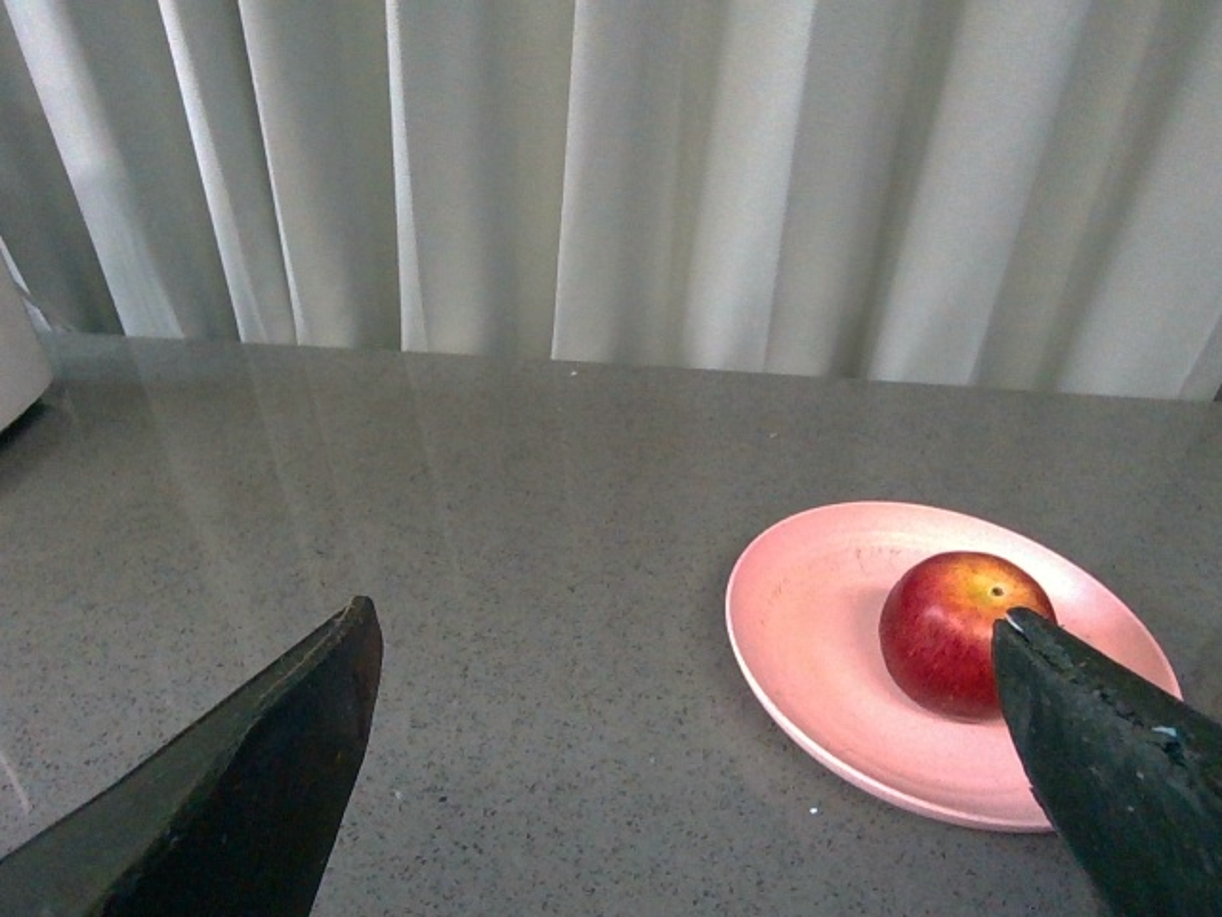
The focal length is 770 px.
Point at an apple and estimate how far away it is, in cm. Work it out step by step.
Position in the image: (944, 606)
Edges: (914, 700), (1002, 557)
Span in pixels = √((1002 − 914)² + (700 − 557)²) = 168 px
Actual span ≈ 8.2 cm
Distance from the camera = focal length × actual span / span in pixels = 770 × 8.2 / 168 = 37.6 cm
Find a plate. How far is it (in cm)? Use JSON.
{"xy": [812, 581], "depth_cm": 46.7}
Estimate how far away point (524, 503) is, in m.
0.543
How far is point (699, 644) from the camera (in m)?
0.426
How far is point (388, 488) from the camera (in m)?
0.559
